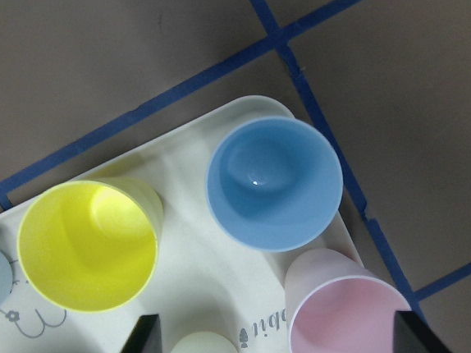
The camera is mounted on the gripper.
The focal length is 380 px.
If this photo were rotated 180 degrees, would the IKEA cup at pixel <342, 308> end up right of centre? -> no
From the camera's perspective, should a hand pushing the IKEA cup at pixel <342, 308> sideways away from the gripper start on its right or left side? -> left
